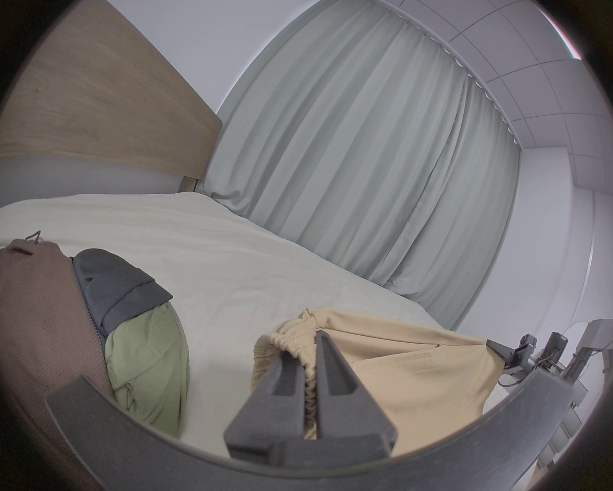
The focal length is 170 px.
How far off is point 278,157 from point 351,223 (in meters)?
0.637

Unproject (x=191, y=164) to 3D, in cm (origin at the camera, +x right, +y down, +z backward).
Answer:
(-63.3, -45.3, -74.0)

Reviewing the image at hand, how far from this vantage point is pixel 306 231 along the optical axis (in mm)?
1100

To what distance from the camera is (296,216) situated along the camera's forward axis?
3.380 feet

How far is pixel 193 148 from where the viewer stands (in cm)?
69.2

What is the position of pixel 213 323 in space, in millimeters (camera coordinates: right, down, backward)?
(-140, 116, -215)

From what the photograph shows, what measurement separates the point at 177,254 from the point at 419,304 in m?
1.752

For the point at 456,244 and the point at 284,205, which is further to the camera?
the point at 456,244

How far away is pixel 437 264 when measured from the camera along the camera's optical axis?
1.173m

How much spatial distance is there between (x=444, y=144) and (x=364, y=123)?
710 millimetres

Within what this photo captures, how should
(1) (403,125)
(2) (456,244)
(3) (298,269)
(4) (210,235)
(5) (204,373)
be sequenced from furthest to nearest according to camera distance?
(2) (456,244), (1) (403,125), (3) (298,269), (4) (210,235), (5) (204,373)

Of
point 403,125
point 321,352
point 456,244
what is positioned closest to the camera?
point 321,352

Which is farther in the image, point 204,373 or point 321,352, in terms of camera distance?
point 204,373

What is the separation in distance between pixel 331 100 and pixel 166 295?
49.69 inches

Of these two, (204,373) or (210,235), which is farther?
(210,235)

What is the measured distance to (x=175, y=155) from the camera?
23.48 inches

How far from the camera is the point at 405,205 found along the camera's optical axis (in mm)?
1083

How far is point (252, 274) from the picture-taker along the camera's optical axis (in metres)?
0.418

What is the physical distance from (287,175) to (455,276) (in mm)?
1735

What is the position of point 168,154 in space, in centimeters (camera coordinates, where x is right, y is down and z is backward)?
(-62.0, -41.3, -54.5)

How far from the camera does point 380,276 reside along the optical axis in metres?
1.191

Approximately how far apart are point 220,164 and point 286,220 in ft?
1.735

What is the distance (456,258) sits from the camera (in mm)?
1195
